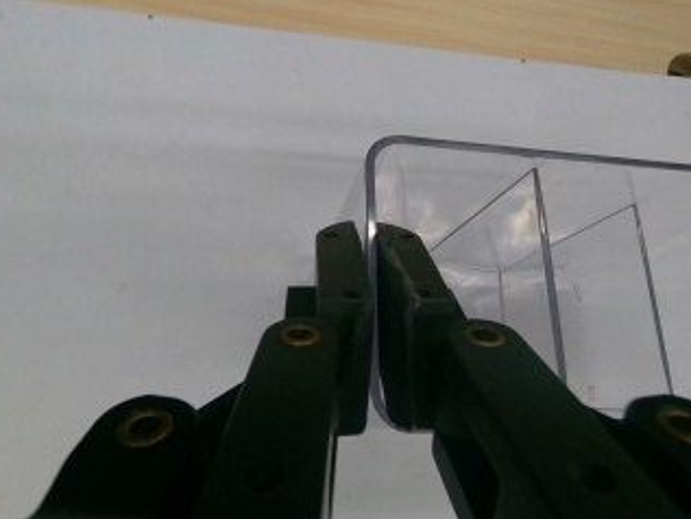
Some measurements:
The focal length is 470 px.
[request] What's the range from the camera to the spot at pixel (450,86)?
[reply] 0.253 meters
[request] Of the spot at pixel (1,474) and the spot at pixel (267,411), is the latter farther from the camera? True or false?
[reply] false
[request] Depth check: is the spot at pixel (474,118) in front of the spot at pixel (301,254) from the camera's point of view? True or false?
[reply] false
